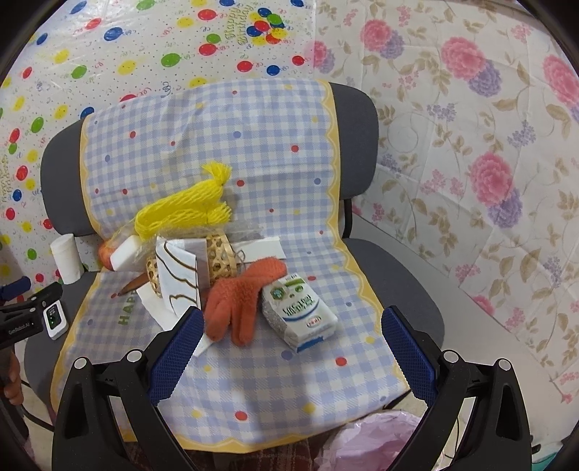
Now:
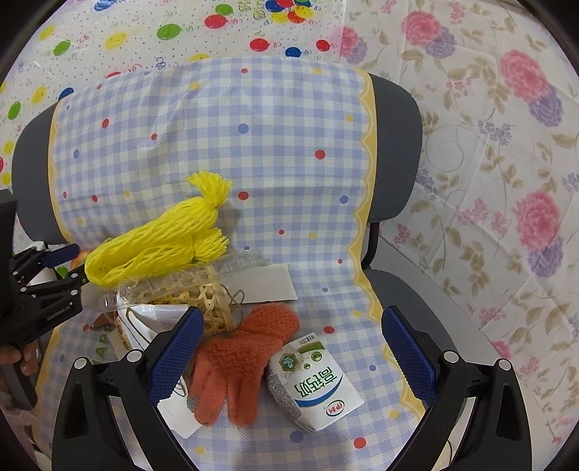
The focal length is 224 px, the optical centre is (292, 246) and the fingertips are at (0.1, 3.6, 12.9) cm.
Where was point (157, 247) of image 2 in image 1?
[184, 210]
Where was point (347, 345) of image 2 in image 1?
[327, 288]
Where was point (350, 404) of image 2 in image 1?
[325, 319]
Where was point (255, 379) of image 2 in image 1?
[252, 306]
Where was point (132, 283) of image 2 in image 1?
[167, 230]
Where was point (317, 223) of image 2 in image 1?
[298, 201]
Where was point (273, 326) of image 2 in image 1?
[266, 269]
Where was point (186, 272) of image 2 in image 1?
[203, 227]
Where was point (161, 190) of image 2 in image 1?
[179, 182]
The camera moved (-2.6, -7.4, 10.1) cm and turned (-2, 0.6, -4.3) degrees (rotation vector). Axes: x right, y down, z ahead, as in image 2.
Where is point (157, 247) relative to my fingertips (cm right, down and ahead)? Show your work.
Match in image 1: (184, 210)
Lens distortion: too large to triangulate
Estimated depth: about 18.2 cm
Right of the camera: about -12.6 cm
Down from the camera: about 0.1 cm
From the fingertips = (right, down, depth) - fingertips = (-12.6, 0.1, 18.2) - (0.1, 3.6, 12.9) = (-12.7, -3.5, 5.3) cm
Is that point where the fingertips would close? no
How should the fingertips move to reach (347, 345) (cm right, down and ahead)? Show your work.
Match in image 1: (327, 288)
Lens distortion: too large to triangulate
Estimated depth: about 28.1 cm
Right of the camera: about 7.7 cm
Down from the camera: about 13.7 cm
From the fingertips = (right, down, depth) - fingertips = (7.7, 13.7, 28.1) - (0.1, 3.6, 12.9) = (7.6, 10.1, 15.2) cm
Is that point where the fingertips would close? no
